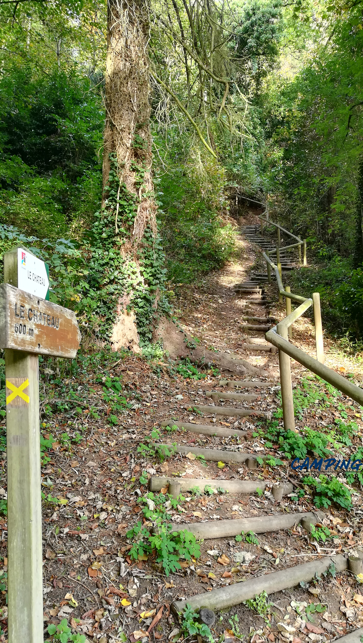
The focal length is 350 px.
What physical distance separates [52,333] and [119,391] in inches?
124

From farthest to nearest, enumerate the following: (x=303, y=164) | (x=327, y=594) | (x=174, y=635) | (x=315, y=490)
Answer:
1. (x=303, y=164)
2. (x=315, y=490)
3. (x=327, y=594)
4. (x=174, y=635)

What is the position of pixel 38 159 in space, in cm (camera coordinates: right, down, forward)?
(-439, -497, 1073)

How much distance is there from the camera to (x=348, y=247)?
10930mm

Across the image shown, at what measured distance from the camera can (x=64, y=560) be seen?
7.82 ft

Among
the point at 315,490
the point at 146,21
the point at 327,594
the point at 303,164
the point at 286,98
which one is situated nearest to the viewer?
the point at 327,594

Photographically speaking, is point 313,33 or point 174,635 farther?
point 313,33

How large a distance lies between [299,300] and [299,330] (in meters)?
2.30

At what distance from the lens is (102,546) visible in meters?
2.50

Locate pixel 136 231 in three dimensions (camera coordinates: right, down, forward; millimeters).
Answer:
(-731, -1464, 5723)

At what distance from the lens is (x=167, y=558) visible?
2.34 metres

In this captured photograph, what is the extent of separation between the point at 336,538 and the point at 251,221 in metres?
18.8

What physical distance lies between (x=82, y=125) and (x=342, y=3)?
645 cm

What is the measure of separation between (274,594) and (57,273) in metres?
4.34

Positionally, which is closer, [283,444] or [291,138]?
[283,444]

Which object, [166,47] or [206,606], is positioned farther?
[166,47]

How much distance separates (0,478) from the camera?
2848 millimetres

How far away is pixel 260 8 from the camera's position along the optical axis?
17.6 m

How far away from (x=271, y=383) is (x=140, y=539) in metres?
3.28

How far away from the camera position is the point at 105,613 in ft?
6.84

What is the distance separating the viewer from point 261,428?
3902 mm

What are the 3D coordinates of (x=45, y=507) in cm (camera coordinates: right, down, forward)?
(-107, 146, 276)

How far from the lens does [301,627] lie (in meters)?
2.12
